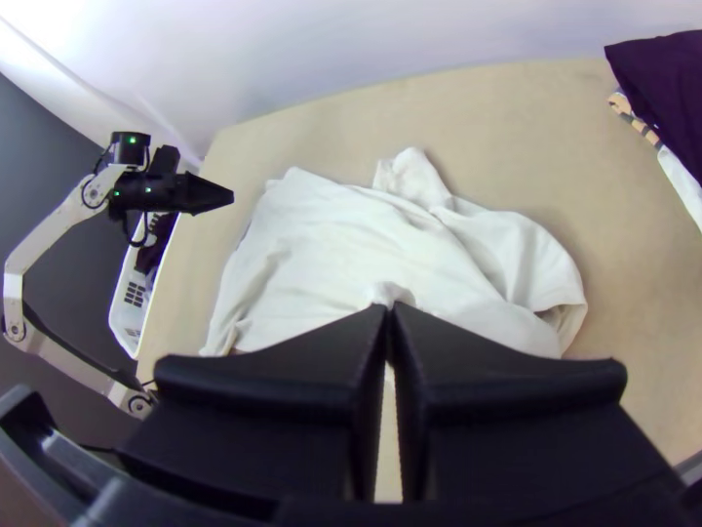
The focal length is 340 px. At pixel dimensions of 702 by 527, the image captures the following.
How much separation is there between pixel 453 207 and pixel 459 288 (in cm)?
10.0

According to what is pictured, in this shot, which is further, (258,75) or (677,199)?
(258,75)

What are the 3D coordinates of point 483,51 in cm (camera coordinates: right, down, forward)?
(22.1, -36.4, 46.0)

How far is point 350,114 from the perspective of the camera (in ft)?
1.751

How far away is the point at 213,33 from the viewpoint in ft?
1.879

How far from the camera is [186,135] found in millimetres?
1053

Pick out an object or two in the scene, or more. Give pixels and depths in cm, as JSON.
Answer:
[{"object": "t-shirt", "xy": [343, 235], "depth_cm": 44.8}]

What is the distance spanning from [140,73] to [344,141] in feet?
2.447

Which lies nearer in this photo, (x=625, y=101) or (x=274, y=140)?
(x=625, y=101)

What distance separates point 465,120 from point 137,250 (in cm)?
117.1

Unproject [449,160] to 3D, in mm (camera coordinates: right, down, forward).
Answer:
(123, -128, 392)

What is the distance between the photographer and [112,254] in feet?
4.126

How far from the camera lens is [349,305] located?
0.408m

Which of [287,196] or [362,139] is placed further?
[287,196]

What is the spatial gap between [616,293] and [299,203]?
0.448 m

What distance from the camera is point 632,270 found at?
0.232 metres

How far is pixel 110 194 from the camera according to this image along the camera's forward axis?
1.368 ft

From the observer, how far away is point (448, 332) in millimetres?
71
